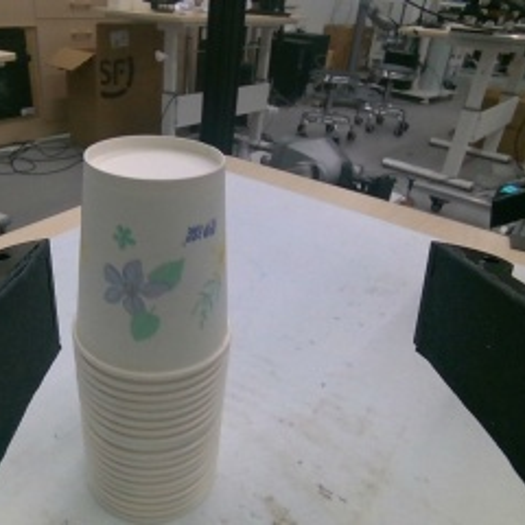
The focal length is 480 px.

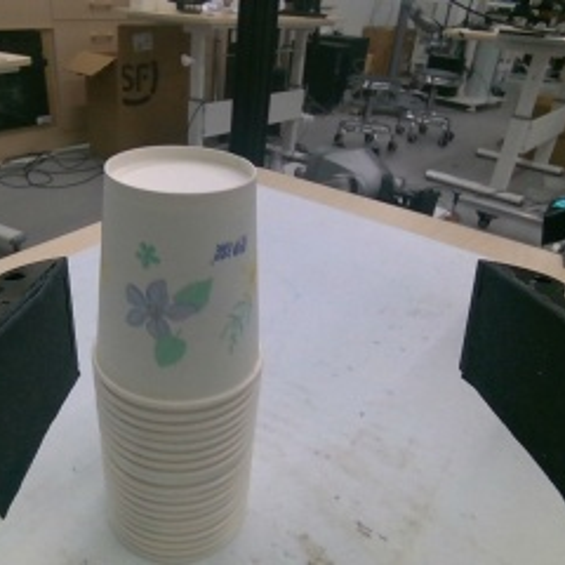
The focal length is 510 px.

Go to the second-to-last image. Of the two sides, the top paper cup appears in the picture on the left.
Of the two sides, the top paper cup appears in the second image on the left.
